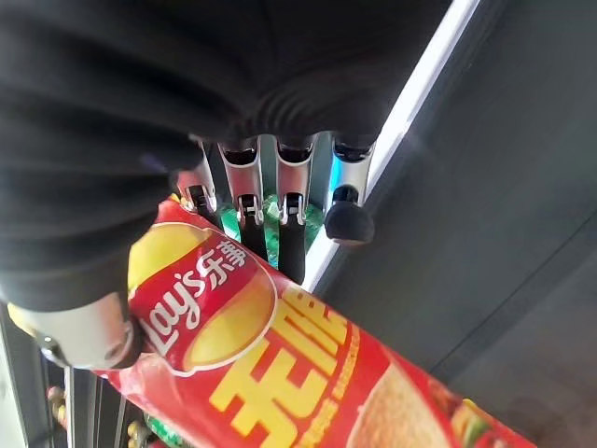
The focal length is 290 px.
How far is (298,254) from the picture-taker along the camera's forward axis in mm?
156

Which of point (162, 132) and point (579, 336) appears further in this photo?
point (579, 336)

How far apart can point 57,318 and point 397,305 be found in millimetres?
576

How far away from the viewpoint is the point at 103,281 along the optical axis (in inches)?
2.95

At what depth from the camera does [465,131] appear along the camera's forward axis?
1.432 feet

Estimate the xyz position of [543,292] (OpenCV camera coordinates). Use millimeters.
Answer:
(396, 82, 453)

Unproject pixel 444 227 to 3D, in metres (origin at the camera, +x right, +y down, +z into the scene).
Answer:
(0.265, -0.019, 0.490)

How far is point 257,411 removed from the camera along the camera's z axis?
10.0 cm

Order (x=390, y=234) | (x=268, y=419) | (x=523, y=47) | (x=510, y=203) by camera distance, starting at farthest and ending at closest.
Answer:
(x=390, y=234) → (x=510, y=203) → (x=523, y=47) → (x=268, y=419)

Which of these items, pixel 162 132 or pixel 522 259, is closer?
pixel 162 132

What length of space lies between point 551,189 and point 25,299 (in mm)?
559

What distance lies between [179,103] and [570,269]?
1.894ft

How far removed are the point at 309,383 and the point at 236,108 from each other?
96 millimetres

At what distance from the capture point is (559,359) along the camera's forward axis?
46.5 cm

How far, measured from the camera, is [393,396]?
0.389 feet

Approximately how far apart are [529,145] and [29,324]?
54.5cm

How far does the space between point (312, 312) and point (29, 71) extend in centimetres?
10.4

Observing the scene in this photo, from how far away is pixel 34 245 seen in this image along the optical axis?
2.36 inches

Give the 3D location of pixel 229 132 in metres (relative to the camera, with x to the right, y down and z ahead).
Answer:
(-0.013, -0.025, 0.069)

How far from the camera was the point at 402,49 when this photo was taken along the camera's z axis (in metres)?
0.059

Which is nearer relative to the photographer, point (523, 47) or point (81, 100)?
point (81, 100)

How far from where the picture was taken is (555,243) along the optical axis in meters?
0.428

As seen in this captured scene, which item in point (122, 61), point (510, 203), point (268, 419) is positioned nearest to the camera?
point (122, 61)
